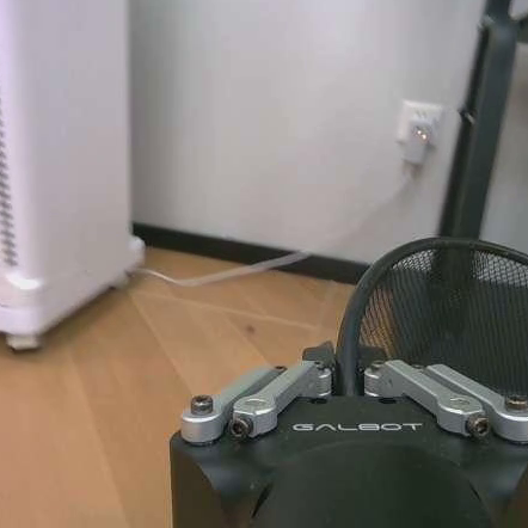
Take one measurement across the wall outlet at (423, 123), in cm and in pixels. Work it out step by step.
Actual size ≈ 8.7 cm
Edges: (397, 120), (439, 125)
Apparent size = √((439 - 397)² + (125 - 120)²) = 42 px
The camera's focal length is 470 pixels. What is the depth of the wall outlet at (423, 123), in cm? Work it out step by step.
Distance = focal length · actual size / apparent size = 470 · 8.7 / 42 = 97.4 cm
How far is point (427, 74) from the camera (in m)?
0.958
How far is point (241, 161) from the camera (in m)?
1.092
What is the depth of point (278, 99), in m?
1.030
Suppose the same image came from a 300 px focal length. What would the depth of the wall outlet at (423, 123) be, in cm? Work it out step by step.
Distance = focal length · actual size / apparent size = 300 · 8.7 / 42 = 62.1 cm
